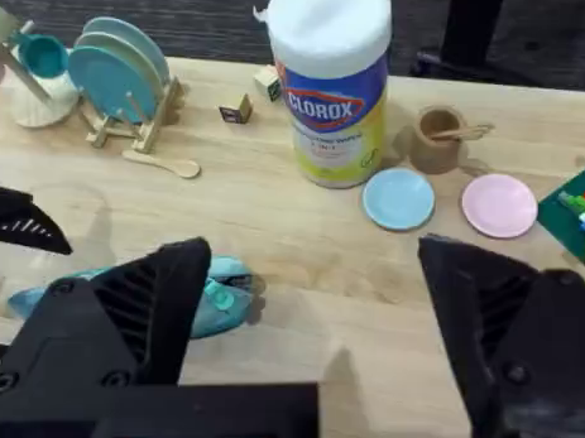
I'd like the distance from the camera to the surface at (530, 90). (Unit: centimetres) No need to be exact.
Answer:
I'd say 58cm.
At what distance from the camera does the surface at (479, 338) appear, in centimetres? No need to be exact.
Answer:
It's 12cm away.
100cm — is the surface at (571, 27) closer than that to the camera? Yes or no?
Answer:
No.
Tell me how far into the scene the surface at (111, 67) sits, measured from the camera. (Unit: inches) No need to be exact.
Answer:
The camera is 22in from the surface at (111, 67).
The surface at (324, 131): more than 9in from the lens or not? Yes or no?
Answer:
Yes.
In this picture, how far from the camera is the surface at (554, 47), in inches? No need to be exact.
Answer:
Roughly 68in from the viewpoint.
